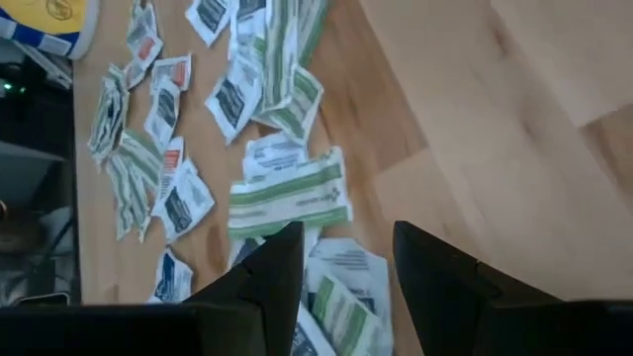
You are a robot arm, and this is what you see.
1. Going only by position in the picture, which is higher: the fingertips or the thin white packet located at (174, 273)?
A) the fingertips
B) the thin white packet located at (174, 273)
A) the fingertips
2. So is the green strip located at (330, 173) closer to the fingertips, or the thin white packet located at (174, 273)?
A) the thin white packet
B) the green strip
B) the green strip
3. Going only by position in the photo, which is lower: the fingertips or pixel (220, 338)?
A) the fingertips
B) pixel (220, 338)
B) pixel (220, 338)
